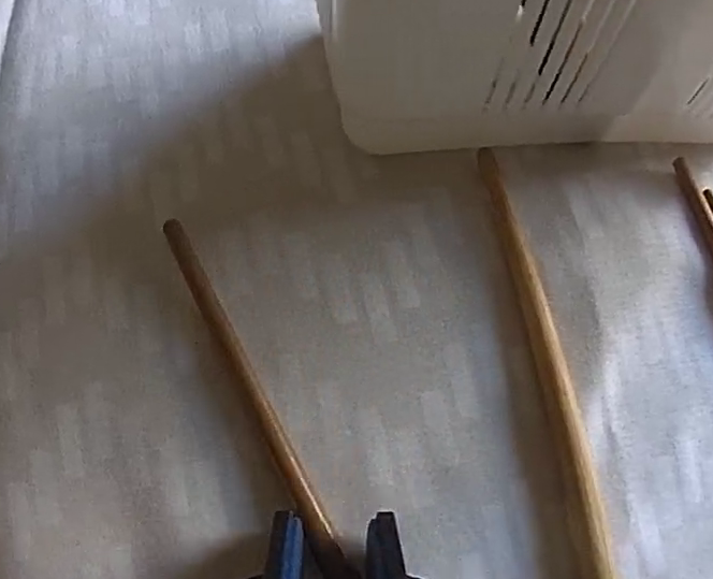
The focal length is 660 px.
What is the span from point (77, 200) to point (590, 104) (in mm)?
123

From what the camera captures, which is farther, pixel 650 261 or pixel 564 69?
pixel 650 261

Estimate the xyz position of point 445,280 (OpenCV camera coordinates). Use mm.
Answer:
(20, -2, 146)

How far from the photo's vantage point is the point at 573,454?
130mm

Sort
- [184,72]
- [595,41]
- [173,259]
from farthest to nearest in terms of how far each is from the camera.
[184,72] → [173,259] → [595,41]

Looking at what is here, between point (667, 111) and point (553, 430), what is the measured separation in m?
0.083

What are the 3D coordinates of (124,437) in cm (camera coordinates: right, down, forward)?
(-4.8, 3.0, 12.9)

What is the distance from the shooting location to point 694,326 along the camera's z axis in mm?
147

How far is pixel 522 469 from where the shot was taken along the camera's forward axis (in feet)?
0.431

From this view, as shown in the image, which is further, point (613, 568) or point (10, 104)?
point (10, 104)

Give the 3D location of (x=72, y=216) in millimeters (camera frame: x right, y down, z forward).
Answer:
(-67, -19, 148)

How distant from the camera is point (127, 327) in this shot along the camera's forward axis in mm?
138

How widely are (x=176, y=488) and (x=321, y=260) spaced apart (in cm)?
5.8

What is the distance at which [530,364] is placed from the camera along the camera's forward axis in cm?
14.0

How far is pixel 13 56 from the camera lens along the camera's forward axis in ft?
0.548

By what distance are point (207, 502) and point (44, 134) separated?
10.3cm

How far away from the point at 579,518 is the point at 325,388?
6.0 cm

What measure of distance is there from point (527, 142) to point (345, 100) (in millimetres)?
48

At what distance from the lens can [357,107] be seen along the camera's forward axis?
139 millimetres

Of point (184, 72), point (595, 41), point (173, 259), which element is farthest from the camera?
point (184, 72)

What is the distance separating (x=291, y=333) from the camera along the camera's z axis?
0.458 ft

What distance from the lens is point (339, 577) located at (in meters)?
0.121

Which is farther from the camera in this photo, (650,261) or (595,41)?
(650,261)
